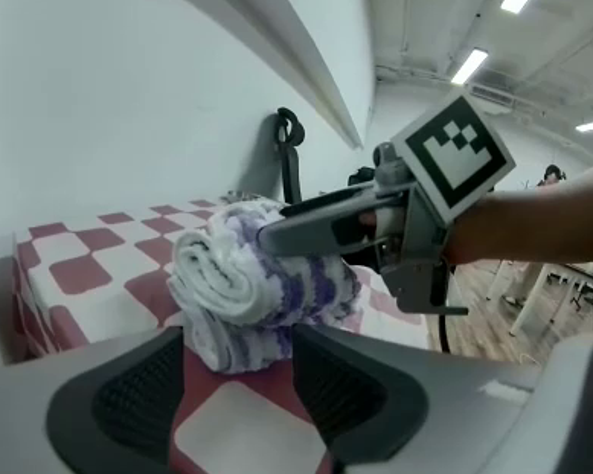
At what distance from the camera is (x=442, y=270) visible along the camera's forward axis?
16.8 cm

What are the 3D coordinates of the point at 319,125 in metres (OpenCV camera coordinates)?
(0.221, -0.933, 1.837)

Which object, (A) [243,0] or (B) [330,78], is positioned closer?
(A) [243,0]

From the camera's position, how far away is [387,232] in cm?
16.4

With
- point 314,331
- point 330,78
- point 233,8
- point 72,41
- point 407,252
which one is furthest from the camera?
point 330,78

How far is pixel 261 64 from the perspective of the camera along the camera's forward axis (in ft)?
2.59

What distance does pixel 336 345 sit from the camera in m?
0.08

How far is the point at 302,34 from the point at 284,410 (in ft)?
3.94

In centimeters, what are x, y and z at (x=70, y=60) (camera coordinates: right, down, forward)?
(-38.9, -31.8, 21.1)

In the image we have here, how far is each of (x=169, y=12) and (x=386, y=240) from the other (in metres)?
0.68

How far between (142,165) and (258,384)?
20.98 inches

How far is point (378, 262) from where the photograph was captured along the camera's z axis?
0.637 ft

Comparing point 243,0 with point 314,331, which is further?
point 243,0

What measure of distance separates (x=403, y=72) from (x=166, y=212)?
5459 mm

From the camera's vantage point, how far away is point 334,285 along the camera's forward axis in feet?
0.67

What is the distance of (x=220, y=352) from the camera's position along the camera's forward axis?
17.0cm

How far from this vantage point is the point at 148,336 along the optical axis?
74 mm
